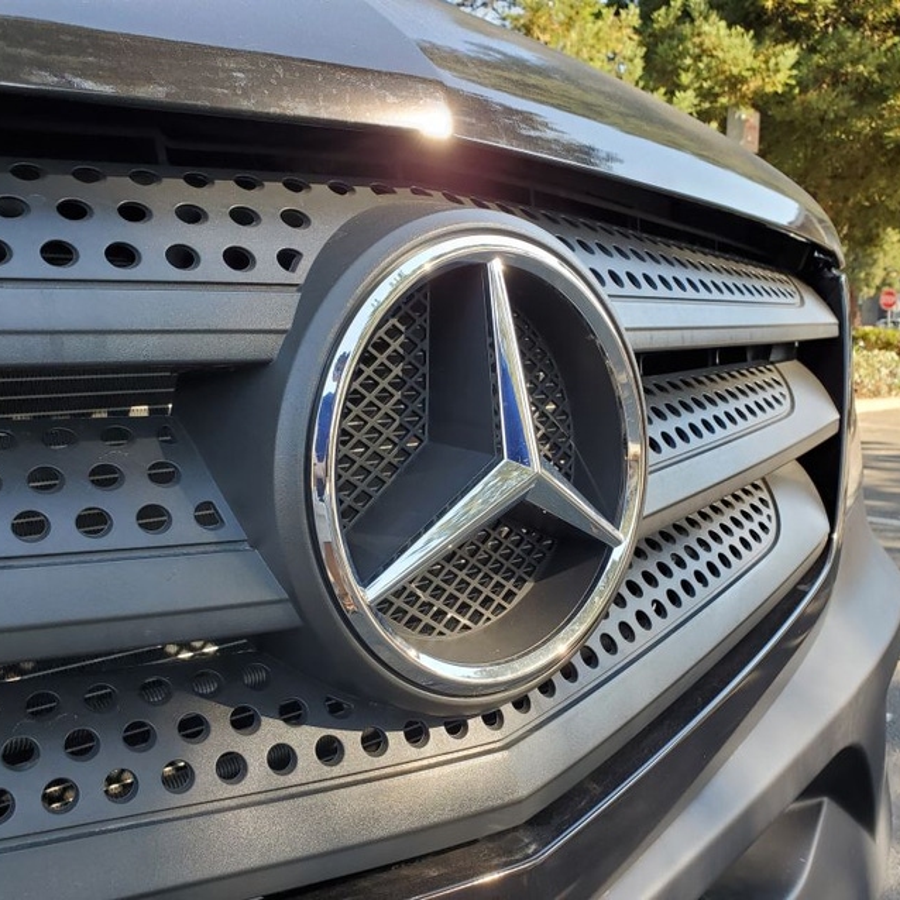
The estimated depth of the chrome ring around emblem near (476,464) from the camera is 23.3 inches.
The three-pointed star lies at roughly 23.2 inches from the camera.
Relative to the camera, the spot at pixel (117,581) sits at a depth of 22.5 inches.
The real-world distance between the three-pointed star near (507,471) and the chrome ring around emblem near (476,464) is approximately 0.5 inches.
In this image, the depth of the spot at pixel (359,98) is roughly 23.2 inches.
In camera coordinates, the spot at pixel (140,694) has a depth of 22.9 inches.
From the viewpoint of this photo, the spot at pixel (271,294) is 22.8 inches away.
